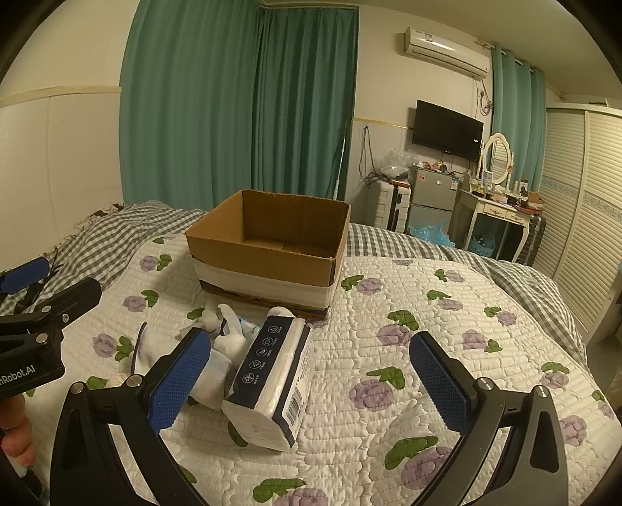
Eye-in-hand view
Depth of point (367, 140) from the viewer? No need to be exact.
1.9 m
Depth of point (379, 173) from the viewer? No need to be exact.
2.0 m
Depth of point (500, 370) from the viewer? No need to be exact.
0.2 m
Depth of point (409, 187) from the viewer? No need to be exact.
1.7 m
